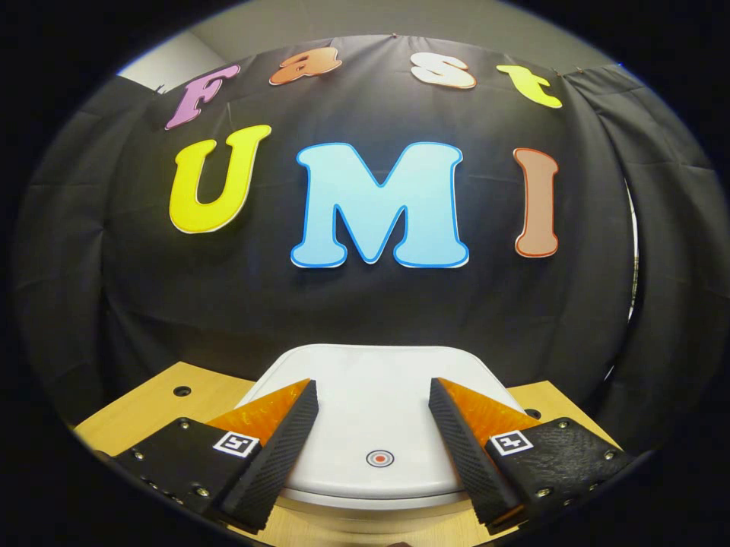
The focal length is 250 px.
Query: Using depth, how far is the spot at pixel (334, 230) from the spot at pixel (345, 436) in cm?
Result: 38.6 centimeters.
Query: Which has the lower depth value, the spot at pixel (463, 378) or the spot at pixel (345, 436)?
Result: The spot at pixel (345, 436).
Query: How far is the spot at pixel (509, 261) from the spot at pixel (378, 283) in cm?
Result: 28.9 centimeters.
Query: How far is the spot at pixel (560, 332) from the spot at pixel (474, 450) in cm?
Result: 65.2 centimeters.
